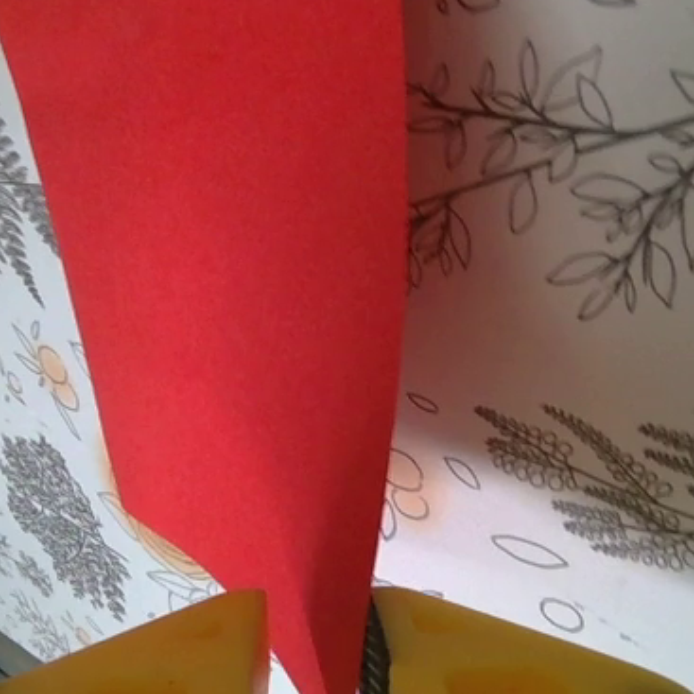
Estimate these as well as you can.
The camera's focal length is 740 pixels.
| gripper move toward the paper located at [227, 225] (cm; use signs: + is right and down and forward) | (-1.3, -4.0, +3.8) |
